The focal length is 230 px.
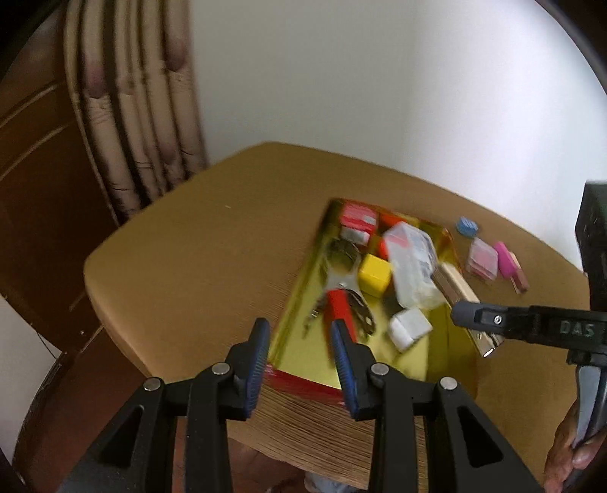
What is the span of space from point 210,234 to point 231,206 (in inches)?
3.27

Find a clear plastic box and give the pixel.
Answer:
(414, 262)

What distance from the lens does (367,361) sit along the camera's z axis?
0.09 meters

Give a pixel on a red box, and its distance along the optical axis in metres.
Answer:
(357, 219), 0.301 metres

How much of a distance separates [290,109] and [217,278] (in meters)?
0.55

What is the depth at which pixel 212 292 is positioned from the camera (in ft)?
0.92

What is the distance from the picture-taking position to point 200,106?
0.72m

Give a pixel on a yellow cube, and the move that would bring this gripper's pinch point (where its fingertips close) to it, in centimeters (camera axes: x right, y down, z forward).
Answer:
(375, 273), offset (8.3, -1.8, 12.6)

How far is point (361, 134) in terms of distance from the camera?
54.0 centimetres

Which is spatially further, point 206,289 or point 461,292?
point 206,289

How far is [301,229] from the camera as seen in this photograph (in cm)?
37.0

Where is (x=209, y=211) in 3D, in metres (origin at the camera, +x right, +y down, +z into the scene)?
(-0.174, -0.090, 0.410)

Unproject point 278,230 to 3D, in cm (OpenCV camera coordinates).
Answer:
(-3.7, -4.5, 36.8)

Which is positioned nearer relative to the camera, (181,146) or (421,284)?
(421,284)

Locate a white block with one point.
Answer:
(410, 328)

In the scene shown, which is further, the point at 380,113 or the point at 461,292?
the point at 380,113

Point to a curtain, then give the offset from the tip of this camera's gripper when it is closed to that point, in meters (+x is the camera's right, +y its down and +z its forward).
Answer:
[133, 114], offset (-0.570, -0.524, 0.392)

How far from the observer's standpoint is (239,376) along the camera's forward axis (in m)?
0.09

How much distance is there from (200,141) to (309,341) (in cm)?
93.0

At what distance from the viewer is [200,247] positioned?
34.0 cm

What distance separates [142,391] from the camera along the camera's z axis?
0.233 ft

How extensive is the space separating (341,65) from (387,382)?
2.086 ft
